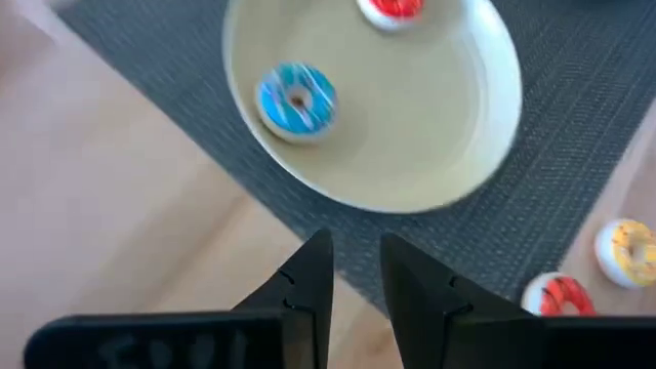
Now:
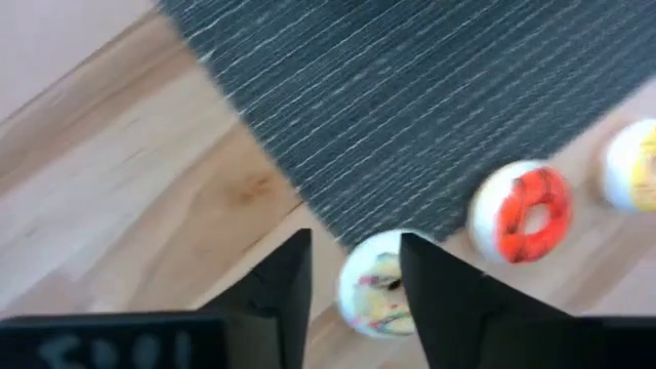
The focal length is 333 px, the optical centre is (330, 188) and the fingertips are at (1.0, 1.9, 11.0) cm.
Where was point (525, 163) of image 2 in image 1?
[544, 275]
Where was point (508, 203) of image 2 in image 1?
[544, 306]
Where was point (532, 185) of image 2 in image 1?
[555, 289]
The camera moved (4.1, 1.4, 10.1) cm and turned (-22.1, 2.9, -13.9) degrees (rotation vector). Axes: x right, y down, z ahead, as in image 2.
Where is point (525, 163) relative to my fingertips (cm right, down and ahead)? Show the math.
Same point in image 1: (544, 275)
Lens distortion: small, but the point shifts too little to triangulate reliably
Estimated depth ≈ 15.9 cm
Right of the camera = (x - centre x) · depth / focal length = (525 - 330) · 15.9 / 333 = 9.3 cm
Down from the camera = (y - centre y) · depth / focal length = (163 - 188) · 15.9 / 333 = -1.2 cm
Offset = (right, down, depth) - fingertips = (9.3, -1.2, 15.9) - (1.0, 1.9, 11.0) = (8.3, -3.1, 4.9) cm
Is that point where the fingertips would close? no
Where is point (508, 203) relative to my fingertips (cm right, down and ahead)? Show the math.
Same point in image 1: (544, 306)
Lens distortion: small, but the point shifts too little to triangulate reliably
Estimated depth ≈ 15.1 cm
Right of the camera = (x - centre x) · depth / focal length = (508 - 330) · 15.1 / 333 = 8.1 cm
Down from the camera = (y - centre y) · depth / focal length = (203 - 188) · 15.1 / 333 = 0.7 cm
Offset = (right, down, depth) - fingertips = (8.1, 0.7, 15.1) - (1.0, 1.9, 11.0) = (7.1, -1.2, 4.1) cm
Is that point where the fingertips would close? no
